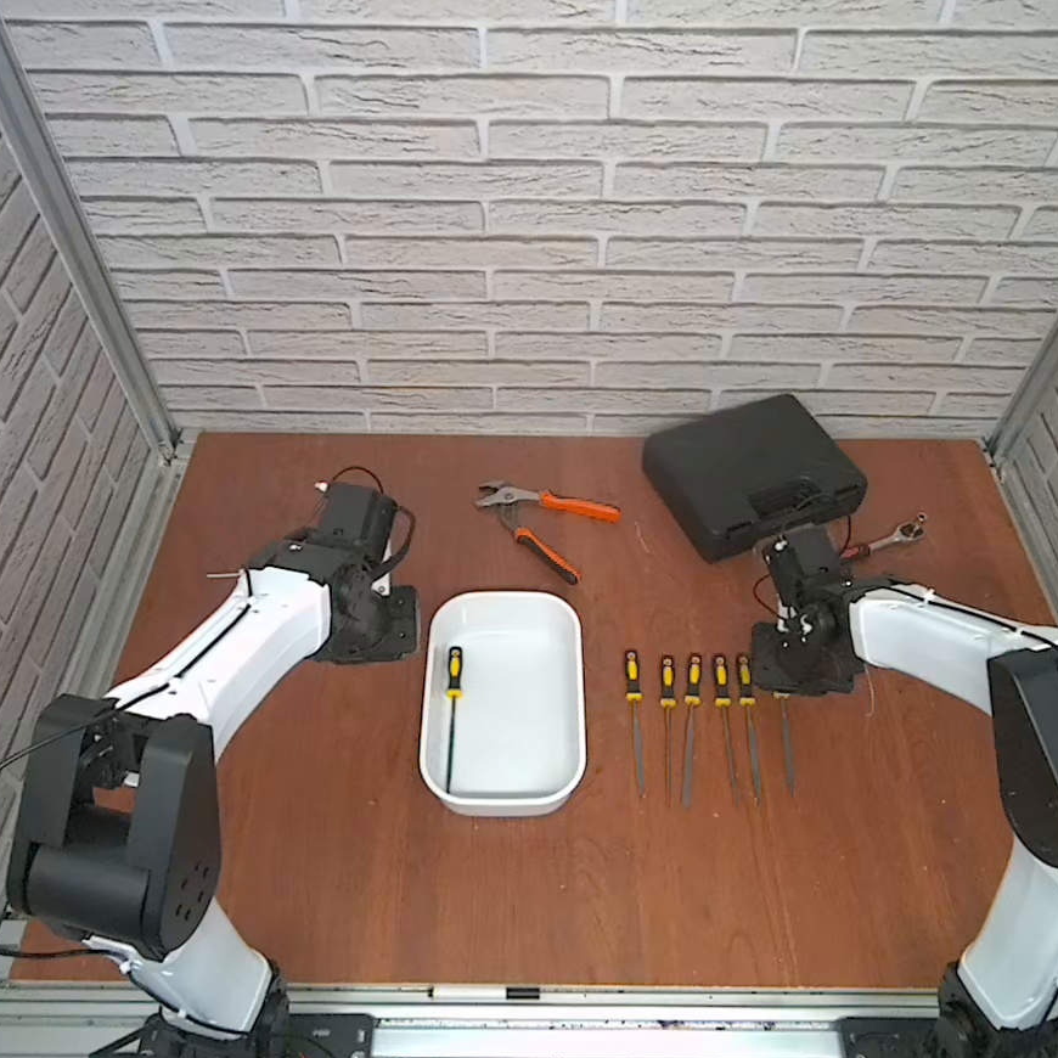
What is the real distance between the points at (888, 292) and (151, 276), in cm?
90.5
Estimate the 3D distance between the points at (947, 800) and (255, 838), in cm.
70.8
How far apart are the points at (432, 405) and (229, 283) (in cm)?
30.5
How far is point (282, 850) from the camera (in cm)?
87.8
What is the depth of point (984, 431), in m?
1.264
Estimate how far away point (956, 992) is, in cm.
68.0
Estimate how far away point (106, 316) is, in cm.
108.4
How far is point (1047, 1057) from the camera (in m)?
0.694
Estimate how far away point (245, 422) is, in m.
1.256
